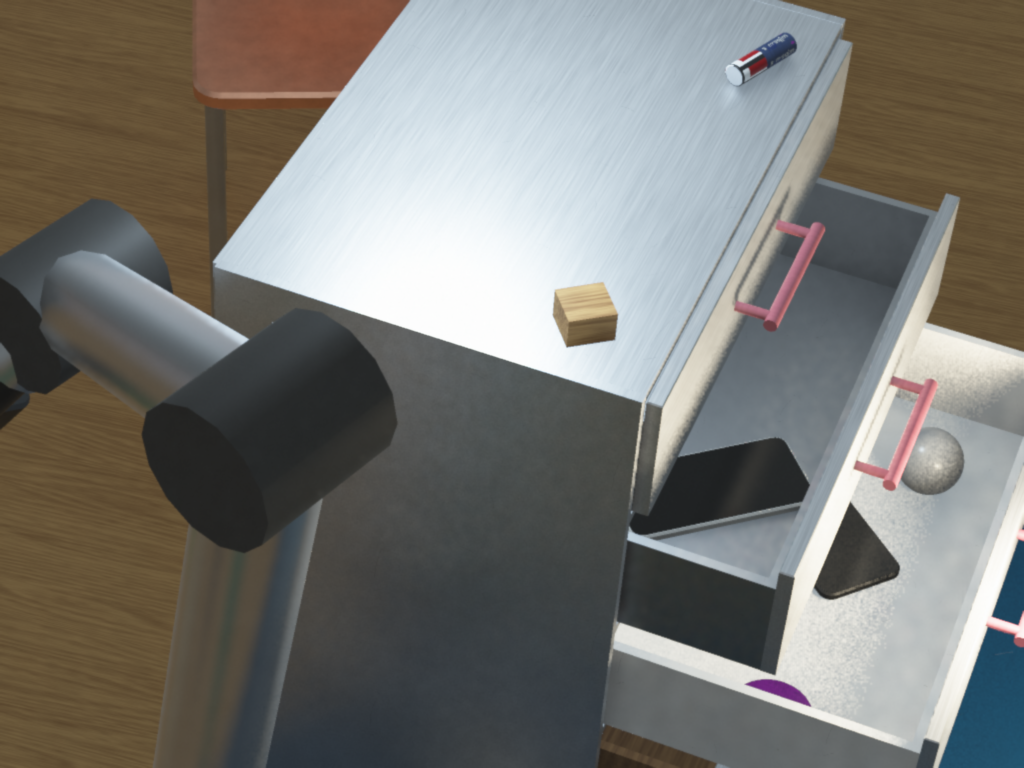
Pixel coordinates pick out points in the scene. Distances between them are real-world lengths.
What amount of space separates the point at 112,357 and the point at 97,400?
2222mm

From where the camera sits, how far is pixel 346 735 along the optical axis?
2.098m

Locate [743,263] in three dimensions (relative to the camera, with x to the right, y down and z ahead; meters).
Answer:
(0.169, -0.088, 1.871)

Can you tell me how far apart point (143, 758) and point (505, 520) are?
1.634 meters

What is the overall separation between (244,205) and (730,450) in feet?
7.447

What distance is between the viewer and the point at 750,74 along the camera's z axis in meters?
1.975

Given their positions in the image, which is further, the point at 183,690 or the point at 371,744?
the point at 371,744

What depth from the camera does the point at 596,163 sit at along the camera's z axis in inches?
74.96

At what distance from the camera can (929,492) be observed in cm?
215.4

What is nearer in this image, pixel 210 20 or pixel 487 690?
pixel 487 690

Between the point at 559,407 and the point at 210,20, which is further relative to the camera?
the point at 210,20

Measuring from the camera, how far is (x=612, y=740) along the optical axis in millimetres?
2121

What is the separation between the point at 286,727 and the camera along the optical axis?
2123 millimetres

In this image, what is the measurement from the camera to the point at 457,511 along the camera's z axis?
73.45 inches

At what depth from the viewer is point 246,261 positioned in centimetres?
180.3

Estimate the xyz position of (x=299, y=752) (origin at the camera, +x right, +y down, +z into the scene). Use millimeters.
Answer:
(-178, 308, 2139)

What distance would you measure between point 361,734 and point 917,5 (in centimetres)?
291.7
